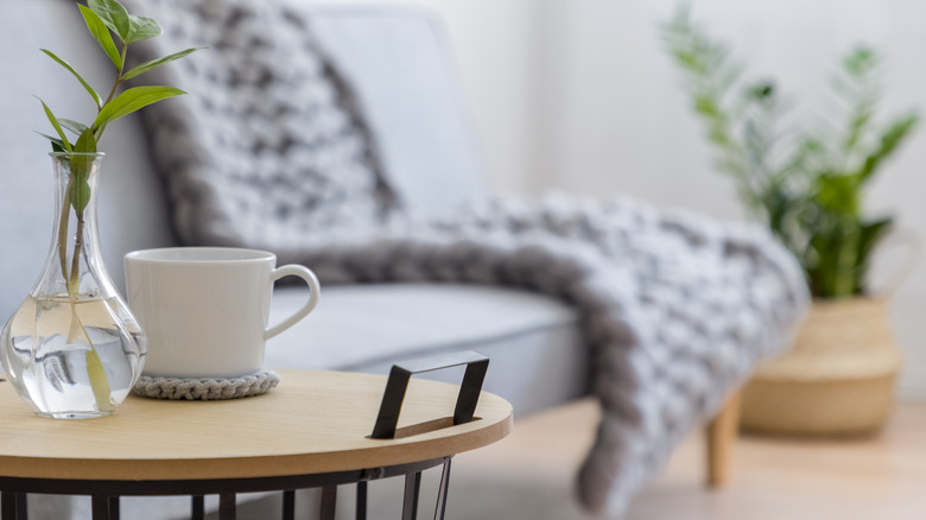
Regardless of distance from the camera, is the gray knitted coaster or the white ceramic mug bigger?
the white ceramic mug
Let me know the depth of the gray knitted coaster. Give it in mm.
1088 mm
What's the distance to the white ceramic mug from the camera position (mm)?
1091 mm
